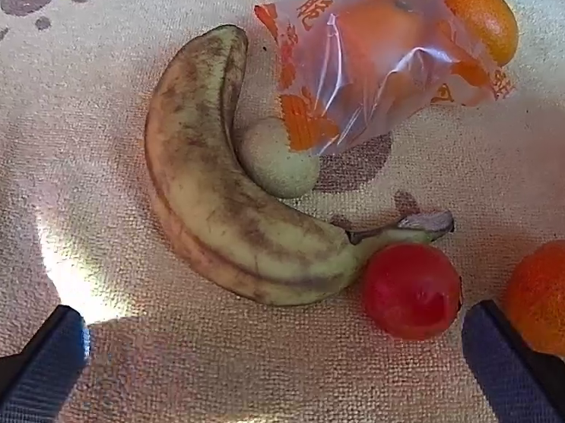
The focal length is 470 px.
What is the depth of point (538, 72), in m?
0.207
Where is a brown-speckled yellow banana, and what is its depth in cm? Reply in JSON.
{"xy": [263, 250], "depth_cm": 12.9}
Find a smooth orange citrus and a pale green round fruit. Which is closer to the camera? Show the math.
Smooth orange citrus: at (483, 10), depth ≈ 18.1 cm
Pale green round fruit: at (280, 171), depth ≈ 14.9 cm
Depths: 14.9 < 18.1
Answer: pale green round fruit
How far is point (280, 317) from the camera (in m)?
0.139
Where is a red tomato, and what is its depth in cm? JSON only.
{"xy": [411, 284], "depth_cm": 12.4}
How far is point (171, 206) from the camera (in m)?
0.135
